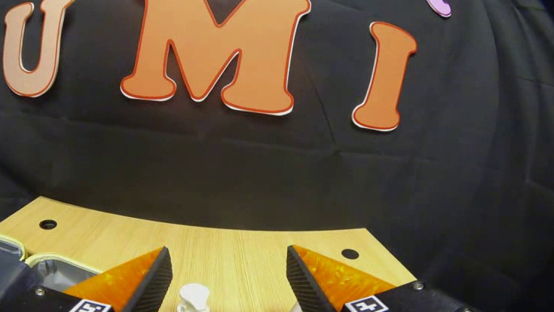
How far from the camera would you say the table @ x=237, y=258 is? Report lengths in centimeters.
~54.7 cm
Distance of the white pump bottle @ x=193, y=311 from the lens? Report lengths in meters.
~0.228 m
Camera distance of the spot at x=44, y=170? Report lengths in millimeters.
~445 mm
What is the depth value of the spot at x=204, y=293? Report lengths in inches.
~9.1 in
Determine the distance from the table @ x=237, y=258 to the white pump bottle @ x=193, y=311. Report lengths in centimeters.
~32.7 cm
